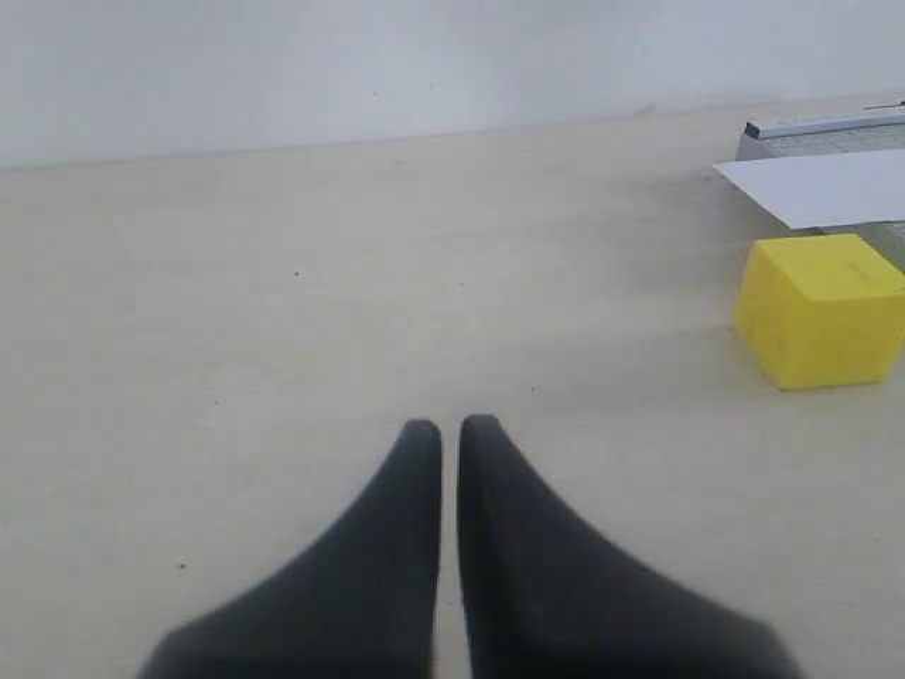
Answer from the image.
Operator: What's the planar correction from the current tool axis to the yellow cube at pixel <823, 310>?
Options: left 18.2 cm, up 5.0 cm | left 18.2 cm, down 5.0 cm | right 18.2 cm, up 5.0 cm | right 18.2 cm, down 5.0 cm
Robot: right 18.2 cm, down 5.0 cm
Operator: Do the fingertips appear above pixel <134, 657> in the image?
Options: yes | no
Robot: yes
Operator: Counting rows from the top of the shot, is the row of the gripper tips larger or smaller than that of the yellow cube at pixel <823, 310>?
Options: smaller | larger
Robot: larger
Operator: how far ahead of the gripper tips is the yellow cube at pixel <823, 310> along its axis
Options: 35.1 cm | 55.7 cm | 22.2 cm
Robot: 22.2 cm
